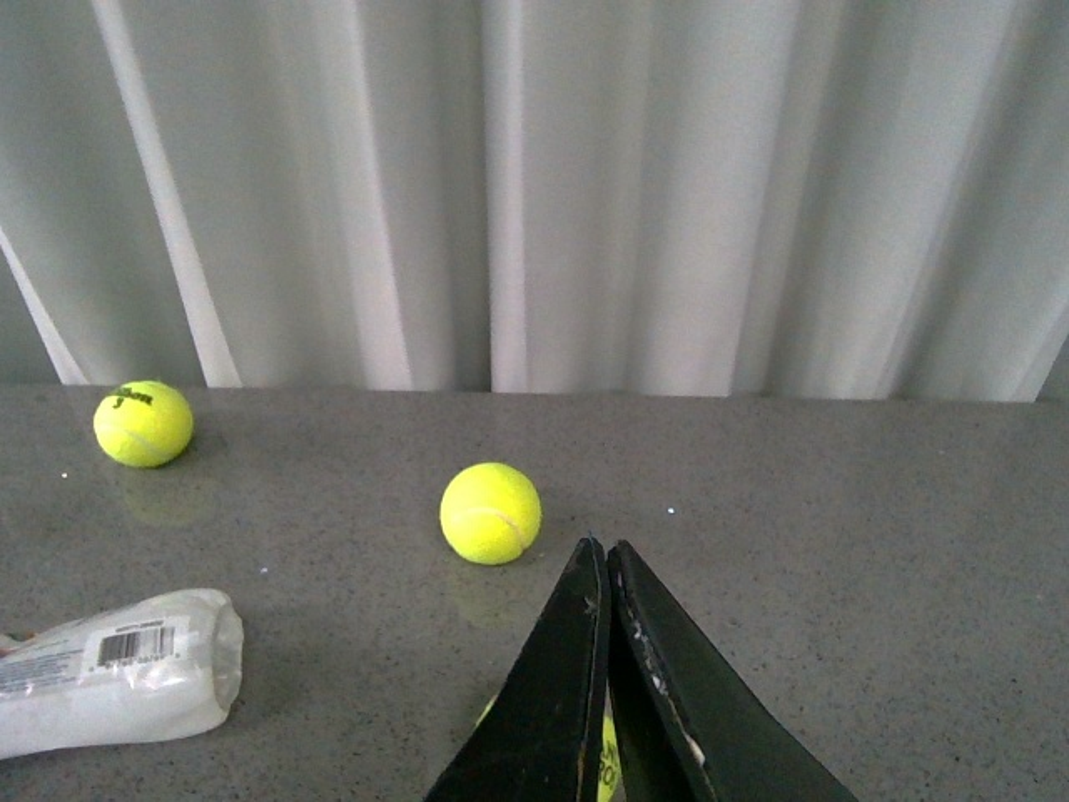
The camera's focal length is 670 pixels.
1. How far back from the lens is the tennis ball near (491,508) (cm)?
approximately 42.2 centimetres
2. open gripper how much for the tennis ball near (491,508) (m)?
approximately 0.066 metres
